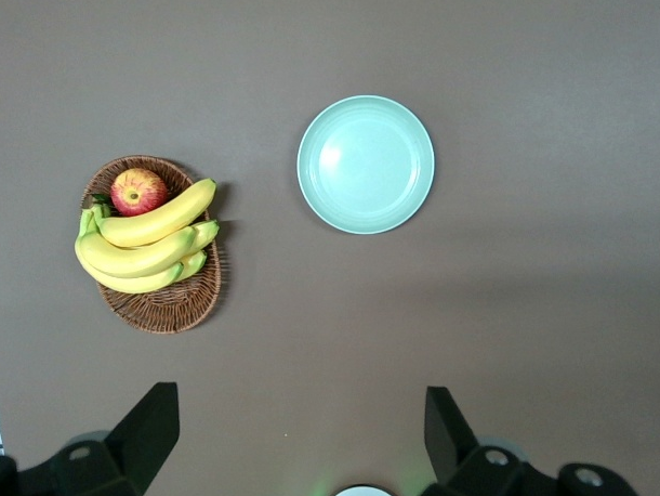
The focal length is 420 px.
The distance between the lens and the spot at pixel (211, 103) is 25.0 inches.
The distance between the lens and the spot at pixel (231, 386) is 27.9 inches.
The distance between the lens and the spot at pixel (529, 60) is 23.4 inches.
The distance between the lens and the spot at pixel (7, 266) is 27.6 inches.
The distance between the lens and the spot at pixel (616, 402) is 26.3 inches.
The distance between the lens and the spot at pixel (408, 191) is 24.7 inches.
